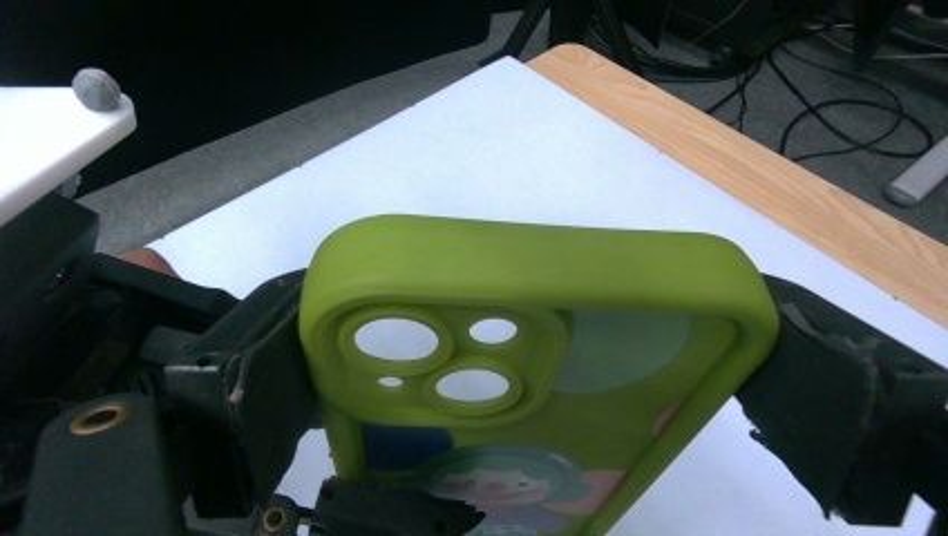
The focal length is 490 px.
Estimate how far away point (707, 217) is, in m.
0.378
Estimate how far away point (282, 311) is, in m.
0.074
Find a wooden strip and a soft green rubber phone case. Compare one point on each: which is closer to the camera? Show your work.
Wooden strip: at (879, 249), depth ≈ 37.9 cm
Soft green rubber phone case: at (531, 351), depth ≈ 8.2 cm
Comparison: 8.2 < 37.9
Answer: soft green rubber phone case
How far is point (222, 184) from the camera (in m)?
1.268
